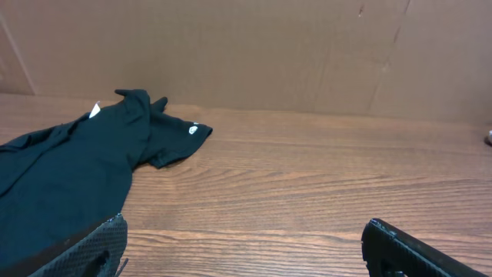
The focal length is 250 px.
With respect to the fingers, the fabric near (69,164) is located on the left.
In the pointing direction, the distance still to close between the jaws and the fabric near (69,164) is 20 cm.
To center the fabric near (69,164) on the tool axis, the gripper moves 23 cm to the left and 10 cm down.
